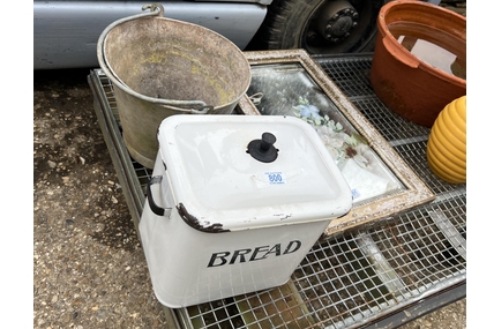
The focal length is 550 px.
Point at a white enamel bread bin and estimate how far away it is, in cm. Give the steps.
Position in the image: (234, 204)
Opposite edges: (149, 269), (320, 140)
Size in pixels = √((320 - 149)² + (269 - 140)²) = 214 px
Physical size ≈ 35.0 cm
Depth = focal length × physical size / size in pixels = 550 × 35.0 / 214 = 90.0 cm
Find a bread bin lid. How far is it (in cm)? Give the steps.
Position in the image: (251, 172)
Opposite edges: (161, 156), (350, 188)
Size in pixels = √((350 - 161)² + (188 - 156)²) = 192 px
Physical size ≈ 30.7 cm
Depth = focal length × physical size / size in pixels = 550 × 30.7 / 192 = 87.9 cm
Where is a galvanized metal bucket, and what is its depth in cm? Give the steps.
Position in the image: (167, 74)
Opposite edges: (111, 81), (248, 64)
Size in pixels = √((248 - 111)² + (81 - 64)²) = 138 px
Physical size ≈ 31.6 cm
Depth = focal length × physical size / size in pixels = 550 × 31.6 / 138 = 125.9 cm
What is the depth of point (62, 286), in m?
1.147
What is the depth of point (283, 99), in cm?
148.0
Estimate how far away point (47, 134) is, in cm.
138.3
